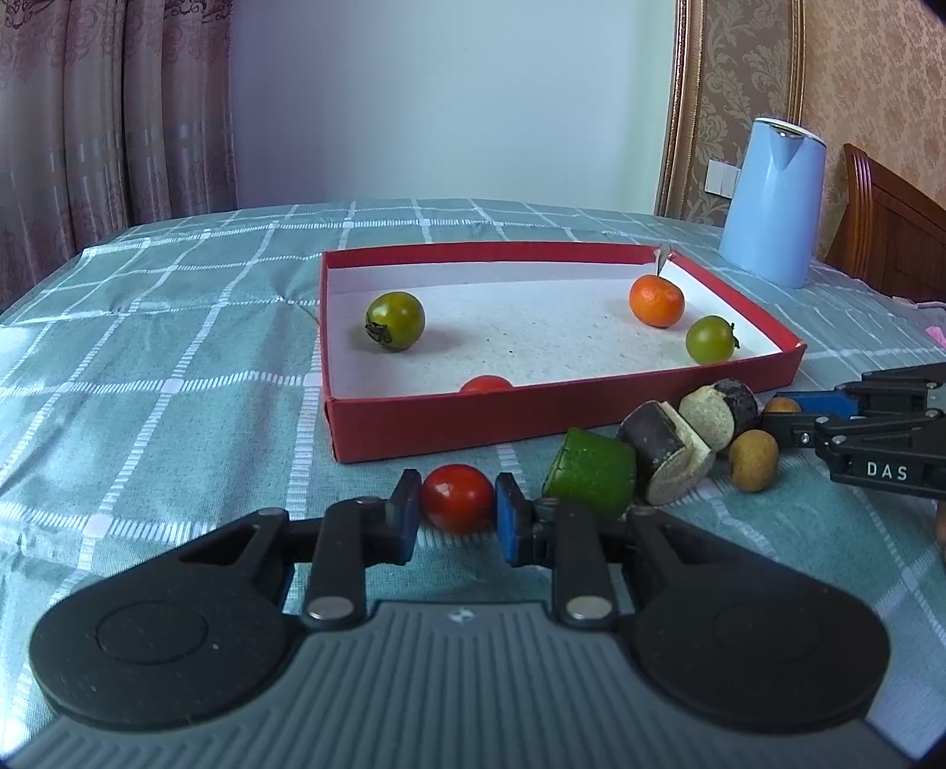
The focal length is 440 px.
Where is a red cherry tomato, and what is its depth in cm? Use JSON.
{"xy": [458, 497], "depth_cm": 13.8}
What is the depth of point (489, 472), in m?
0.18
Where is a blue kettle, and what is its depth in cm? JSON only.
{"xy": [770, 230], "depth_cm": 47.3}
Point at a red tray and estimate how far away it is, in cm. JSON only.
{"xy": [540, 316], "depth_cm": 30.9}
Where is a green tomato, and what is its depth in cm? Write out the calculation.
Pixel: (395, 316)
Edges: (365, 321), (424, 321)
Apparent size = 424 − 365 = 59 px
Real size ≈ 3.4 cm
Distance from the camera = focal length × real size / apparent size = 440 × 3.4 / 59 = 25.4 cm
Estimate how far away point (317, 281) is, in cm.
34.0
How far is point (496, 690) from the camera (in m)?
0.04
